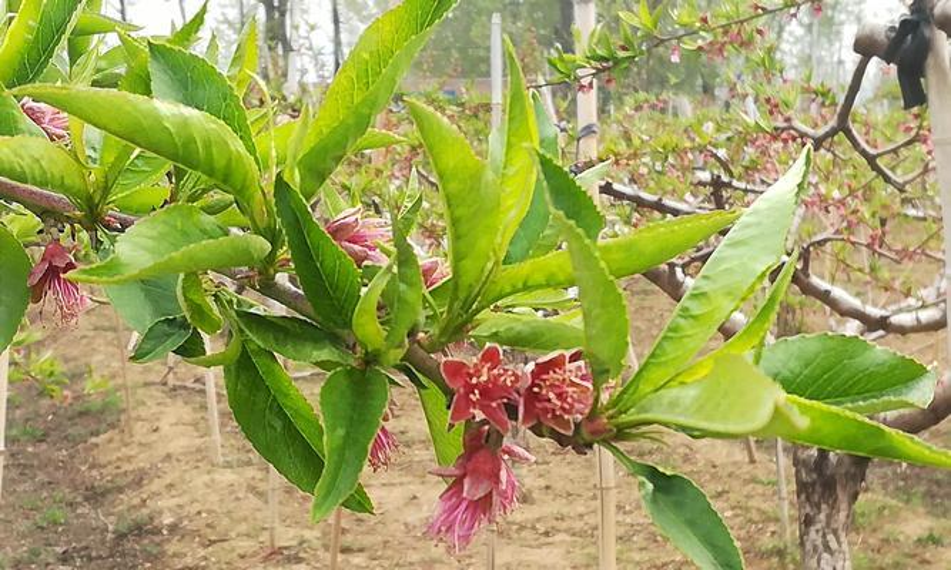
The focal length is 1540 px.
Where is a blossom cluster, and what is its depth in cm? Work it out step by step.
Pixel: (485, 442)
Endpoints: (439, 537), (556, 352)
Span in pixels = sqrt((556 - 439)^2 + (537 - 352)^2) = 219 px
Real span ≈ 5.9 cm
Distance from the camera = focal length * real span / span in pixels = 1540 * 5.9 / 219 = 41.5 cm
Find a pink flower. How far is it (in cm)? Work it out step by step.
Pixel: (476, 490)
Endpoints: (446, 542), (504, 445)
Span in pixels = sqrt((504 - 446)^2 + (542 - 445)^2) = 113 px
Real span ≈ 3.2 cm
Distance from the camera = focal length * real span / span in pixels = 1540 * 3.2 / 113 = 43.6 cm
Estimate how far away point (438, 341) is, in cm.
44.2
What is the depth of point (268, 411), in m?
0.489
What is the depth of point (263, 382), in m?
0.485
